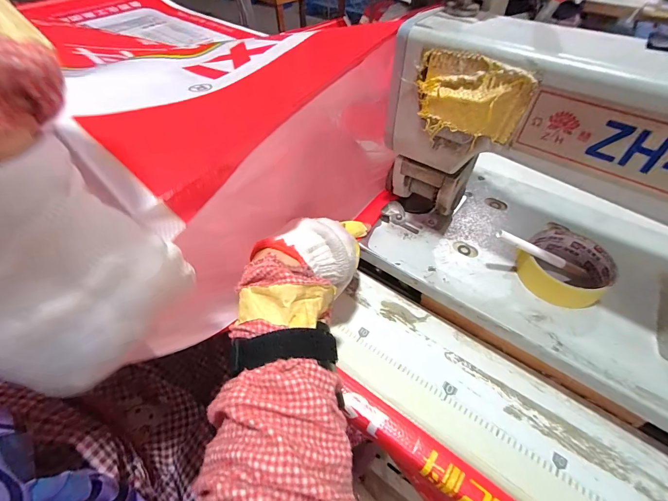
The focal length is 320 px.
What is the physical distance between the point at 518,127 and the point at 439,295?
169 mm

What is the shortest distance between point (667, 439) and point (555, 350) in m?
0.130

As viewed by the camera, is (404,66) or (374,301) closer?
(404,66)

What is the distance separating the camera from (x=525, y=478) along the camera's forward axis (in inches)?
10.55

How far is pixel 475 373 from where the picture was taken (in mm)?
329

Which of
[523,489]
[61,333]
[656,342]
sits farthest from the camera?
[656,342]

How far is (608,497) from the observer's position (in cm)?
26.3

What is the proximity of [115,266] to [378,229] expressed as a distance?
0.969 feet

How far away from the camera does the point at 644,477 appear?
10.72 inches

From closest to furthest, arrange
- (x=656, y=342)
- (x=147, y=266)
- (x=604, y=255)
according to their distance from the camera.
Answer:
(x=147, y=266) < (x=656, y=342) < (x=604, y=255)

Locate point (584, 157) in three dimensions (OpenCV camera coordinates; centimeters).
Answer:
(18.4, -6.8, 23.8)

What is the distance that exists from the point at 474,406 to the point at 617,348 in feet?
0.446

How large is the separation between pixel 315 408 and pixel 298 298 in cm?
7.2

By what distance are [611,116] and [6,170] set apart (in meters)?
0.314

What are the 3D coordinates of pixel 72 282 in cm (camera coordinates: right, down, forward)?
(-9.7, 1.2, 12.0)

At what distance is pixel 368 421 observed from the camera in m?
0.298

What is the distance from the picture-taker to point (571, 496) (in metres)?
0.261

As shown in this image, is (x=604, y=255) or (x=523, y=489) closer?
(x=523, y=489)

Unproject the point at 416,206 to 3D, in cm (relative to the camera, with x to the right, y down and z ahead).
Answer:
(10.5, -5.6, 41.4)

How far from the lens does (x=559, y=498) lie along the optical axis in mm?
260

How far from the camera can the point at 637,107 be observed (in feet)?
0.672

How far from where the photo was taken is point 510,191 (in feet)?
1.425

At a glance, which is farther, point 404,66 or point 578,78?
point 404,66
